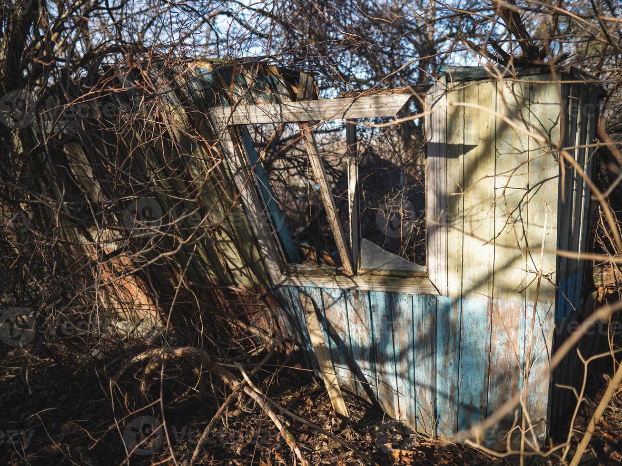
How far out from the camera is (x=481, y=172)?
9.51 ft

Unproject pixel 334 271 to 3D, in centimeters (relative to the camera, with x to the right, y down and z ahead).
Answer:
(20, 33, 366)

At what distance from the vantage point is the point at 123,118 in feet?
11.5

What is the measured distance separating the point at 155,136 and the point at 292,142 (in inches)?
52.8

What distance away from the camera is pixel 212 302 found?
4.27 m

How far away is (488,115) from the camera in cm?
281

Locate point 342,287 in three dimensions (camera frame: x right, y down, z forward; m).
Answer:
(0.27, 0.47, 3.61)

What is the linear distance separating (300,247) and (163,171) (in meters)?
1.47

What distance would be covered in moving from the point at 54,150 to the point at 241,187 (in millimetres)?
1873

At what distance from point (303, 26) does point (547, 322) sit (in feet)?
14.6

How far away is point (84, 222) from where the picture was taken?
3475 millimetres

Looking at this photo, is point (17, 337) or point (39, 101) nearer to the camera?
point (39, 101)

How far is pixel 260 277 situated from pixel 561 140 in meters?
3.03

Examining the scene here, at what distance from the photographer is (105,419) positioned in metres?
3.70

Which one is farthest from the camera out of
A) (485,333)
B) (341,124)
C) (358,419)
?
(341,124)

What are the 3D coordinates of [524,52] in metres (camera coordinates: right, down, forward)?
(1.36, -1.15, 2.73)

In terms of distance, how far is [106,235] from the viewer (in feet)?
13.8

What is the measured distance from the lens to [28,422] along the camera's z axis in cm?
361

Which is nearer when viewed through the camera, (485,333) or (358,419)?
(485,333)

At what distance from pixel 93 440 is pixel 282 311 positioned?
1.87 metres

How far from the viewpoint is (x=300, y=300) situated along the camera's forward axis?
12.7ft

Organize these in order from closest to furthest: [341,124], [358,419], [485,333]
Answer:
[485,333], [358,419], [341,124]

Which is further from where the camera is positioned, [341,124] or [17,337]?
[341,124]
